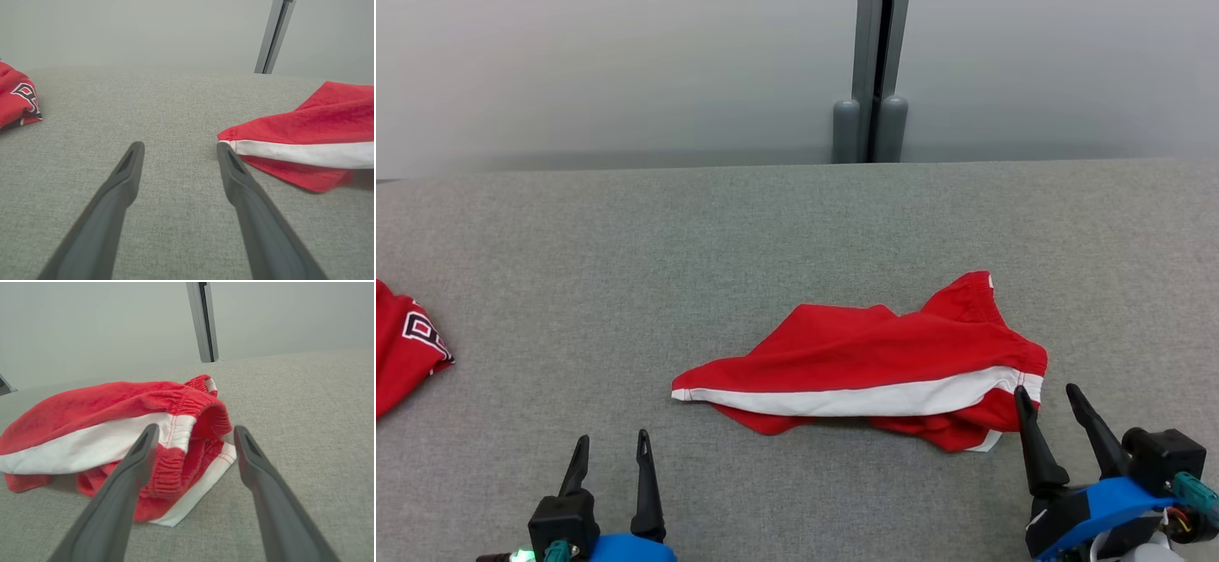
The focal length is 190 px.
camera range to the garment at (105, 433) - 14.3 centimetres.
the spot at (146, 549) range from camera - 13.6 centimetres.
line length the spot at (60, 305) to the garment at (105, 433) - 73.3 centimetres.
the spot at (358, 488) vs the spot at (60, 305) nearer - The spot at (358, 488).
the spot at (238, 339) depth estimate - 59.6 centimetres.
